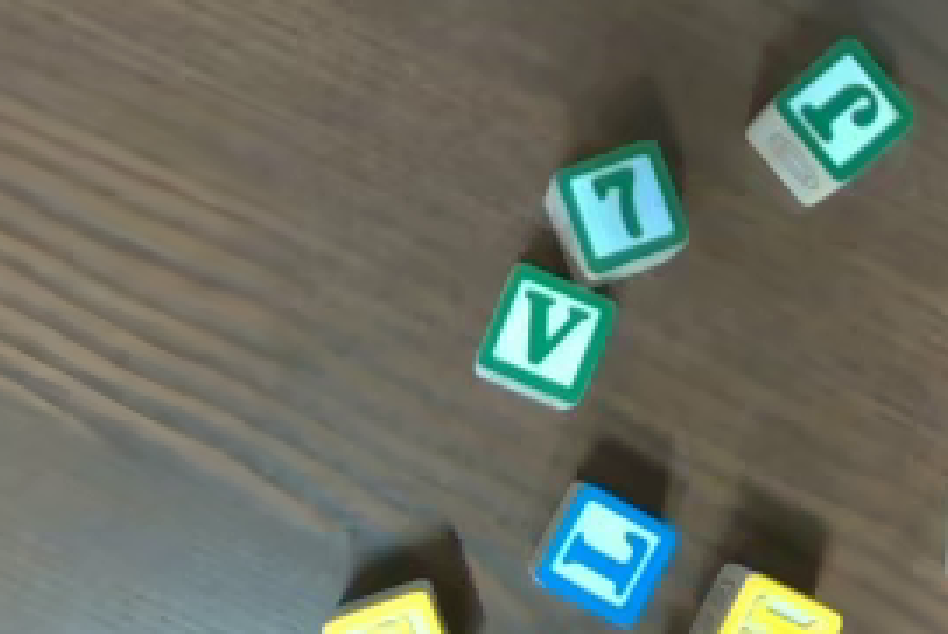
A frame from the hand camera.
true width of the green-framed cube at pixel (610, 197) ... 3 cm
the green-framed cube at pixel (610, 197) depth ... 31 cm
